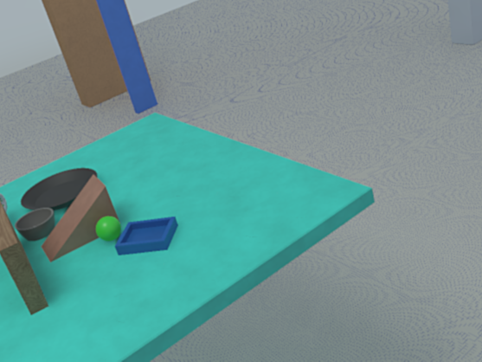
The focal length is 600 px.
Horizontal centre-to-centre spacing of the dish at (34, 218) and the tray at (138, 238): 9.3 inches
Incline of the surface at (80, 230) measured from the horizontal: 89 deg
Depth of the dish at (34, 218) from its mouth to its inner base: 1.0 inches
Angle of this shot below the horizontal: 28 deg
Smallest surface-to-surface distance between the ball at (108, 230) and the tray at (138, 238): 0.3 inches
